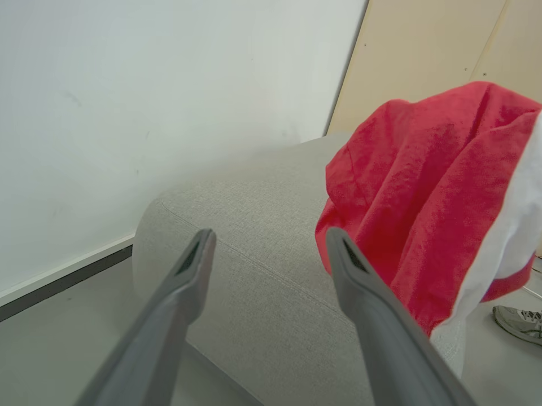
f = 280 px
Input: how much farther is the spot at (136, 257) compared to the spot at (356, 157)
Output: approx. 24.3 cm
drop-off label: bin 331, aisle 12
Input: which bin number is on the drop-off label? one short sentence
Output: The drop-off label says bin 331.
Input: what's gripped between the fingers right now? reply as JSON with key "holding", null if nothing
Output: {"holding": null}
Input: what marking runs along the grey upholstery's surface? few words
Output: a stitched seam line
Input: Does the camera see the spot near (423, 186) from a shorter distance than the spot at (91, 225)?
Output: yes
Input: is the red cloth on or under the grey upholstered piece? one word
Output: On
